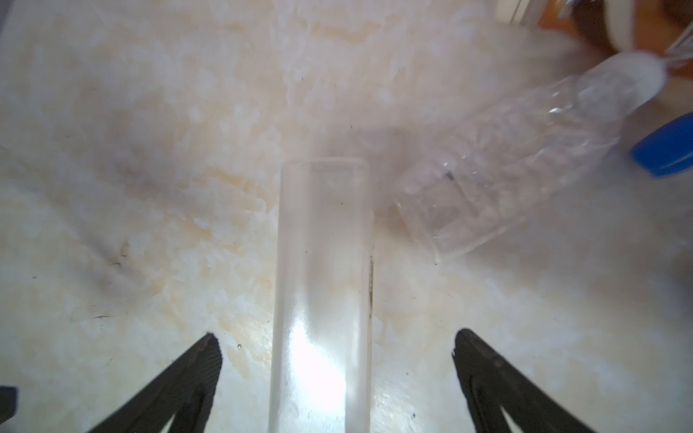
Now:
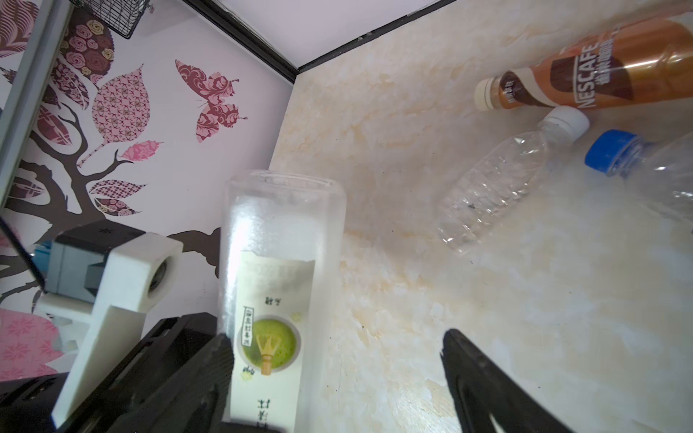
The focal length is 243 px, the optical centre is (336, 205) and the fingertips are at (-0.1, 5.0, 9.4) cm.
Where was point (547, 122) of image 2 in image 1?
[620, 73]
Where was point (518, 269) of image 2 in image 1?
[498, 280]
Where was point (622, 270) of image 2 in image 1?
[617, 297]
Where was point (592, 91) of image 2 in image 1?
out of view
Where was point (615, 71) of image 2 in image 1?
out of view
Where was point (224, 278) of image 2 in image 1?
out of view
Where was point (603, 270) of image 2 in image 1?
[597, 295]
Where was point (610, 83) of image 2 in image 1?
out of view
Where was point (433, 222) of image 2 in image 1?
[386, 190]
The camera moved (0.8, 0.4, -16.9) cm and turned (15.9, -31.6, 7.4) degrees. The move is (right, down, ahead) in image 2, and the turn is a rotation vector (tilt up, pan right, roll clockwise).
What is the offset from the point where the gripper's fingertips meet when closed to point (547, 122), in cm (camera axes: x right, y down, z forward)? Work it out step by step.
Match in image 1: (620, 73)
Lens distortion: small
Without the rotation = (620, 73) rotated by (-15.9, 31.6, -7.4) degrees = (1261, -117)
Shift in x = 1261 - 547 = 714 px
Pixels from centre = 1261 - 336 = 925 px
Depth = (focal length * move right - pixels from centre * move ahead) / shift = (243 * 0.8 - 925 * (-16.9)) / 714 = (194.4 - (-15632.5)) / 714 = 15826.9 / 714 = 22.2 cm
Right of the camera ~ 19.3 cm
Down from the camera ~ -7.1 cm
From the fingertips = (right, down, depth) - fingertips = (19.3, -7.1, 22.2) - (-0.1, 5.0, 9.4) = (19.4, -12.1, 12.8) cm
Would the fingertips close on that exact spot? no
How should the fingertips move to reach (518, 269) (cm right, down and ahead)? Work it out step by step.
Match in image 1: (498, 280)
Lens distortion: small
Without the rotation = (498, 280) rotated by (-15.9, 31.6, -7.4) degrees = (1023, 446)
Shift in x = 1023 - 518 = 505 px
Pixels from centre = 1023 - 336 = 687 px
Depth = (focal length * move right - pixels from centre * move ahead) / shift = (243 * 0.8 - 687 * (-16.9)) / 505 = (194.4 - (-11610.3)) / 505 = 11804.7 / 505 = 23.4 cm
Right of the camera ~ 17.6 cm
Down from the camera ~ 5.7 cm
From the fingertips = (right, down, depth) - fingertips = (17.6, 5.7, 23.4) - (-0.1, 5.0, 9.4) = (17.7, 0.7, 14.0) cm
Would the fingertips close on that exact spot? no
